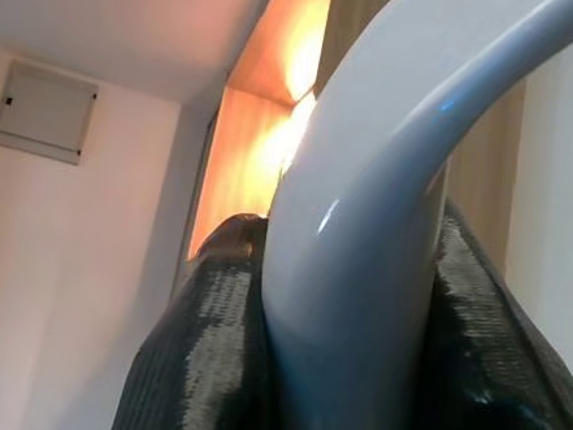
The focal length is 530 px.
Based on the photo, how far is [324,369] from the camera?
6.0 centimetres

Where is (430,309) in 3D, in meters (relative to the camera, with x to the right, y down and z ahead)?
(0.017, 0.012, 0.064)

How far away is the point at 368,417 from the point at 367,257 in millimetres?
22

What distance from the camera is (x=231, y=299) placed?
62 mm

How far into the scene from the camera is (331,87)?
6.5 centimetres

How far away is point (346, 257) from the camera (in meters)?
0.056

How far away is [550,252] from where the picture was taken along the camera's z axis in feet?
2.857

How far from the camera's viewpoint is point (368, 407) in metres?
0.063

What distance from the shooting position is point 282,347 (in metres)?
0.061

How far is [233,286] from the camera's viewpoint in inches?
2.53

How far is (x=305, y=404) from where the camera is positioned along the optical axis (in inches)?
2.47

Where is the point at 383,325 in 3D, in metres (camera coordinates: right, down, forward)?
(0.011, 0.012, 0.059)

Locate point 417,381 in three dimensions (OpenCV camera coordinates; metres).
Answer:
(0.016, 0.021, 0.065)
